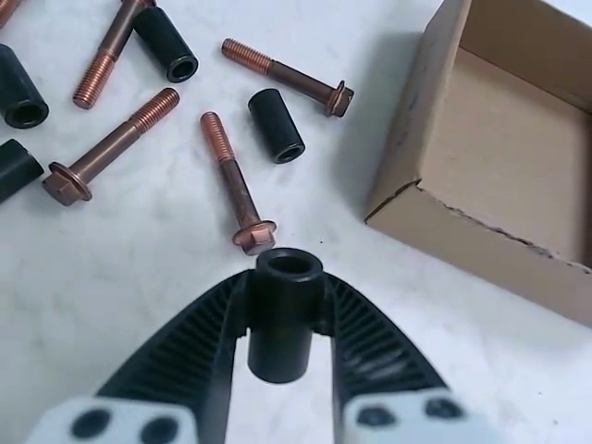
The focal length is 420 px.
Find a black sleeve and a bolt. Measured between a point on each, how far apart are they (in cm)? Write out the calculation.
Black sleeve: pixel (279, 320), depth ≈ 12.1 cm
Bolt: pixel (238, 181), depth ≈ 19.5 cm
Offset in the image plane ≈ 5.3 cm
Depth offset = 19.5 − 12.1 = 7.4 cm
Distance = √(offset in the image plane² + depth offset²) = √(5.3² + 7.4²) = 9.1 cm
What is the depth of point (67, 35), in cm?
21.0
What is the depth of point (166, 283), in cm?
18.0
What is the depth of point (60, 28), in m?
0.211
